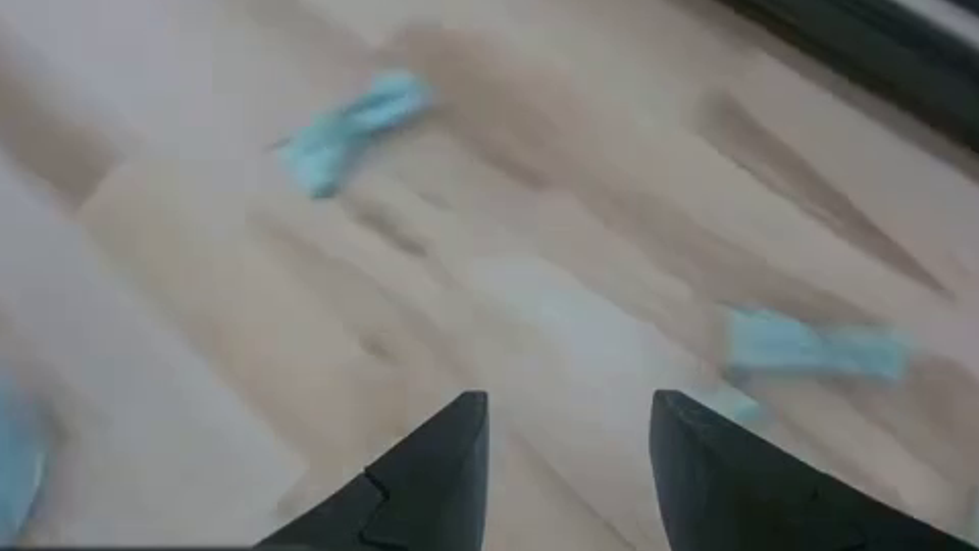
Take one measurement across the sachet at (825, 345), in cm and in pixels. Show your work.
True span ≈ 5.7 cm
Opposite edges: (728, 341), (909, 350)
Apparent span = √((909 − 728)² + (350 − 341)²) = 181 px
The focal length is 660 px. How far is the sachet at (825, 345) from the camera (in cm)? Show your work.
Distance from the camera = focal length × true span / apparent span = 660 × 5.7 / 181 = 20.8 cm
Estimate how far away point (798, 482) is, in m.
0.072
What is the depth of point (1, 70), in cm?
28.8
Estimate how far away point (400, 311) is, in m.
0.237
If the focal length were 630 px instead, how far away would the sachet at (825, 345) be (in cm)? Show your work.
Distance from the camera = focal length × true span / apparent span = 630 × 5.7 / 181 = 19.8 cm
